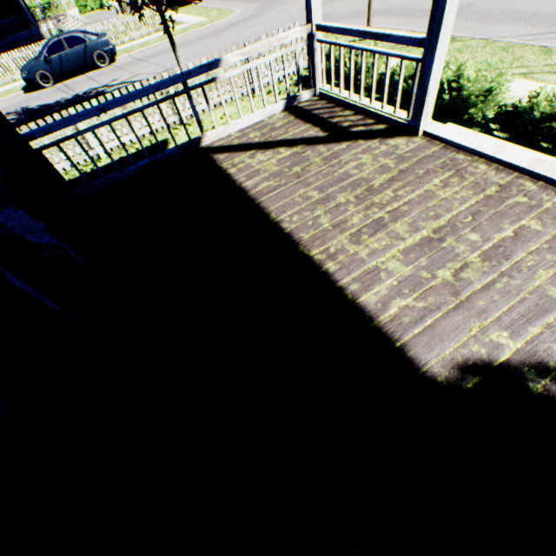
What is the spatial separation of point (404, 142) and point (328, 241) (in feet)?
7.22

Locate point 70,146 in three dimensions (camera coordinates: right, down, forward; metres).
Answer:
(-5.49, -3.49, 7.37)

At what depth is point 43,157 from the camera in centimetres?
406

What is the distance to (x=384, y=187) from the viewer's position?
11.4 ft

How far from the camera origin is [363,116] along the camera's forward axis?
15.4 feet

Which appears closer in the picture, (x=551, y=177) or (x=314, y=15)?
(x=551, y=177)

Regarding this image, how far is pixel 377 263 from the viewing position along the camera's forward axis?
2785mm

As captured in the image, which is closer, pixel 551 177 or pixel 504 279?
pixel 504 279

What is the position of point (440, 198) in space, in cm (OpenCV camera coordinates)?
(187, -91, 319)

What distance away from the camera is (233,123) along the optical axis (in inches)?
202

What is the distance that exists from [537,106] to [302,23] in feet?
23.2

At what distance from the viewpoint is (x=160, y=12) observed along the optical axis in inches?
328

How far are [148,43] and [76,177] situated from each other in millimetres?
14802

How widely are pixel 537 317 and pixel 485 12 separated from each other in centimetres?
1335

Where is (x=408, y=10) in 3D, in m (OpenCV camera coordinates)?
(5.42, -11.07, 11.52)

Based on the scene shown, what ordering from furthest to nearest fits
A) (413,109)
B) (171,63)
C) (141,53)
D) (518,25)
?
(141,53) > (171,63) > (518,25) > (413,109)

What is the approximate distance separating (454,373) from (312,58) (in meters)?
5.68

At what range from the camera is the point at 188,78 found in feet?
14.2

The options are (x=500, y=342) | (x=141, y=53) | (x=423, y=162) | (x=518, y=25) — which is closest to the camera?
(x=500, y=342)

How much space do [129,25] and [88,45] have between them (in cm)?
768

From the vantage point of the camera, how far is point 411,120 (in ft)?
13.1

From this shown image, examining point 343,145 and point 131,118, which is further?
point 131,118

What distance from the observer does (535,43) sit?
729cm
